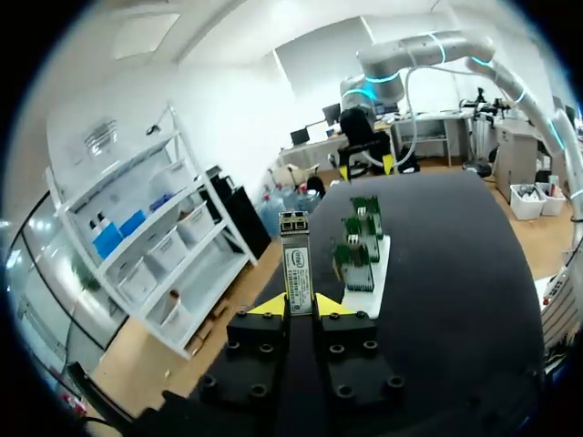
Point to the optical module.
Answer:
[295,259]

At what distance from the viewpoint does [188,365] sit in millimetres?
992

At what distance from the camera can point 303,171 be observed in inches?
91.36

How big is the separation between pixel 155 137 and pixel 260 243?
150.9 cm

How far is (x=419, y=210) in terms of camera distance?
1.660ft

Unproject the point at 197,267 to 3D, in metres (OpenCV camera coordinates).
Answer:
(-1.058, 0.456, 1.721)

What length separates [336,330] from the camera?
0.072m

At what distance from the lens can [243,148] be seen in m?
2.332

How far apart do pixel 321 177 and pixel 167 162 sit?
251.6 cm

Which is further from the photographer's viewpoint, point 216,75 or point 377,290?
point 216,75

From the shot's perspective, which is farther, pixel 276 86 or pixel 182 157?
pixel 276 86

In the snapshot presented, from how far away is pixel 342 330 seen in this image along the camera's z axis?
7.2cm

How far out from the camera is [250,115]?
7.968 feet

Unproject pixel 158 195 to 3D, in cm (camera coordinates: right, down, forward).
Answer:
(-124.1, -24.0, 133.2)

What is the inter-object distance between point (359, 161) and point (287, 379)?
3.192 m

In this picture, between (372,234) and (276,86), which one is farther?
(276,86)

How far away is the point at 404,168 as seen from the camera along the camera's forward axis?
1.979m

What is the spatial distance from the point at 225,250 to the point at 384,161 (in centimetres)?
197.4
